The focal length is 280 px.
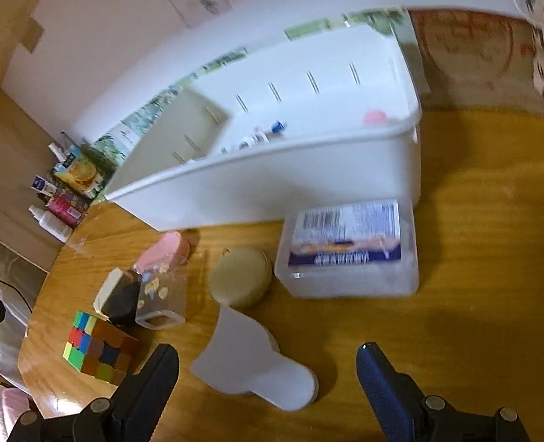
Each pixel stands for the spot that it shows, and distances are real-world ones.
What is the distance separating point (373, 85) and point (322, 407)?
0.358 meters

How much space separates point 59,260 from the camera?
20.50 inches

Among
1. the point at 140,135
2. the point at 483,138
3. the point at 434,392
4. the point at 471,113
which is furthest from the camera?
the point at 140,135

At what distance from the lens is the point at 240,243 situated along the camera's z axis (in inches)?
9.96

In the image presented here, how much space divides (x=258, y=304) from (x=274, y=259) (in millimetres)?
39

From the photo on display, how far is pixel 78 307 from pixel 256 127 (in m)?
0.378

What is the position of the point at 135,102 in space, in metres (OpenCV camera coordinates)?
(-0.248, -0.233, 0.445)

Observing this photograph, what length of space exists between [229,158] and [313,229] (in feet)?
0.236

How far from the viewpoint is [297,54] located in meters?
0.323

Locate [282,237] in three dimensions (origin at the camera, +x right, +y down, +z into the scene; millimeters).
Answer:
(7, 11, 189)

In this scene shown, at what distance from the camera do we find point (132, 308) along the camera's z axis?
237 millimetres

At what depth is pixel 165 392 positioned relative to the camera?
84 mm

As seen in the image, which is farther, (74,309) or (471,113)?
(74,309)

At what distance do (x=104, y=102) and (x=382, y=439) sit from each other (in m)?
0.637

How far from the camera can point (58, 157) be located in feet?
1.683

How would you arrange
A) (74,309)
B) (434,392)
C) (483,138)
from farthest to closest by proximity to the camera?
(74,309)
(483,138)
(434,392)

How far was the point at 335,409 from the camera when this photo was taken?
13.3 centimetres

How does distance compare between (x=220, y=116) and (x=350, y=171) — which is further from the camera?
(x=220, y=116)

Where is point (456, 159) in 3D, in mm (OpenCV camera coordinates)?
(159, -62, 203)

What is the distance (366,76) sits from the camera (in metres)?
0.318

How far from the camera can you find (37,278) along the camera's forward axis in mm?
521

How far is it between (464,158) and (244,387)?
251 millimetres

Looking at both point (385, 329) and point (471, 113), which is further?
point (471, 113)
